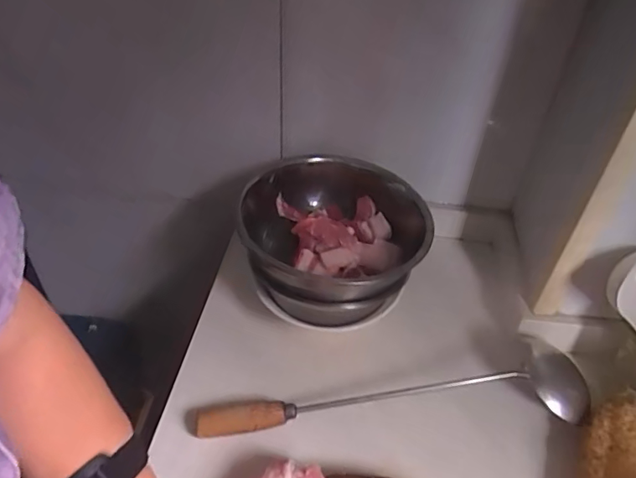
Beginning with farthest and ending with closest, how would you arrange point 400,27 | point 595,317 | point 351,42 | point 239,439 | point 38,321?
1. point 351,42
2. point 400,27
3. point 595,317
4. point 239,439
5. point 38,321

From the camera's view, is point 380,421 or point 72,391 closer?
point 72,391

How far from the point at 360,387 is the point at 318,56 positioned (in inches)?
29.76

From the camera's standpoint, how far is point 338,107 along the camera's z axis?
1.17 meters

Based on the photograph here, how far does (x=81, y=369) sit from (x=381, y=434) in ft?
1.02

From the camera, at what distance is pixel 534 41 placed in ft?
2.50

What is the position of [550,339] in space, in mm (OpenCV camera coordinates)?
(280, 120, 596)

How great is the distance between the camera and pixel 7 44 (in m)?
0.65

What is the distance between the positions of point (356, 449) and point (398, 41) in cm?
63.4

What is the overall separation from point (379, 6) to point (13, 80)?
1.798 ft

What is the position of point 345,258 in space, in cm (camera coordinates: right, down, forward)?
(3.3, 2.3, 59.4)

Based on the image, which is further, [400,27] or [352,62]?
[352,62]

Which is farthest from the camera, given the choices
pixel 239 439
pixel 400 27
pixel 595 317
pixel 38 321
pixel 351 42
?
pixel 351 42

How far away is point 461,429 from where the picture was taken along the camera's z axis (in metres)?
0.53

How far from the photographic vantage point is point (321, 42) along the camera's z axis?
40.15 inches

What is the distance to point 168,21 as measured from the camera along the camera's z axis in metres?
0.64

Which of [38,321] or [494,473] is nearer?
[38,321]

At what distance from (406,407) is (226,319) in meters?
0.22

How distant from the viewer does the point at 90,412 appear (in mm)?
341

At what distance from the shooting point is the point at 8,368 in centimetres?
31.9

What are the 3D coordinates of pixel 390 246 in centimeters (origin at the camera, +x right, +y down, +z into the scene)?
(9.1, 1.0, 63.4)

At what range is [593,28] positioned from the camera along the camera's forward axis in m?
0.77

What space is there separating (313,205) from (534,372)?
33.0 cm
